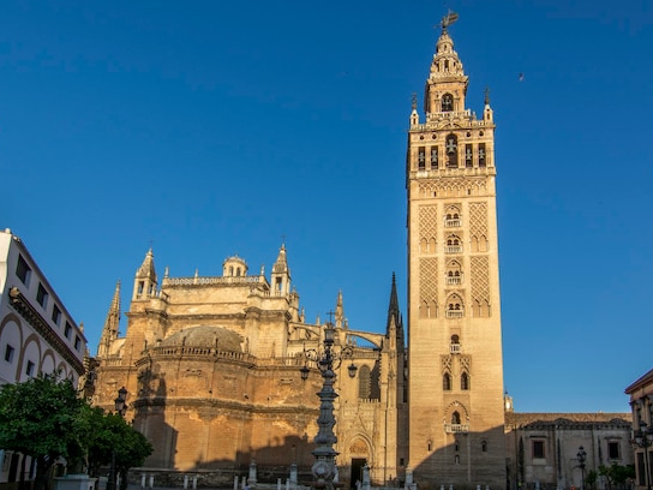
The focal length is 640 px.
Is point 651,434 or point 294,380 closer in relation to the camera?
point 651,434

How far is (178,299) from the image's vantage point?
2241 inches

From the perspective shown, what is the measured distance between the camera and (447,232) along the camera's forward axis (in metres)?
50.1

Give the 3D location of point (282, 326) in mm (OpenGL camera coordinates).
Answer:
(-3659, -6776, -53431)

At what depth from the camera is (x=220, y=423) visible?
47.5 m

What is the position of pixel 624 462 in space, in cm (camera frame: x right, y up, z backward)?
(2725, -1990, -5835)

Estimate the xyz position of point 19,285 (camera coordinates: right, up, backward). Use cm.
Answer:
(-1223, -160, -2550)

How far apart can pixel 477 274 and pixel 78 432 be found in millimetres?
35553

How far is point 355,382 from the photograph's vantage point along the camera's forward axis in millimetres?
53832

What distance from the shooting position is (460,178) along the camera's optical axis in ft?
168

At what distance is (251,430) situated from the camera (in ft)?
165

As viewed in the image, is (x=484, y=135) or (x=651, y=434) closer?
(x=651, y=434)

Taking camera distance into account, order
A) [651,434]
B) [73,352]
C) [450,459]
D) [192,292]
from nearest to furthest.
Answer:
[651,434] → [73,352] → [450,459] → [192,292]

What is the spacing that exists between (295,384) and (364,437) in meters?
6.77

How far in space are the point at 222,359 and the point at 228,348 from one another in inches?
53.2

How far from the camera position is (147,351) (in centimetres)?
5121

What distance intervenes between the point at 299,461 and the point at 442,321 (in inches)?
616

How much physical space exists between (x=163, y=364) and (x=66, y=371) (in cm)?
1254

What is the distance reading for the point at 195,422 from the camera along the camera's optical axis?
4661cm

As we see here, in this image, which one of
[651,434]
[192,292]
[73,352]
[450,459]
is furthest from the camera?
[192,292]

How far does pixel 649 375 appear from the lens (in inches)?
1437

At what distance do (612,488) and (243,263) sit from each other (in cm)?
4030

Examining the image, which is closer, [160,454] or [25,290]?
[25,290]
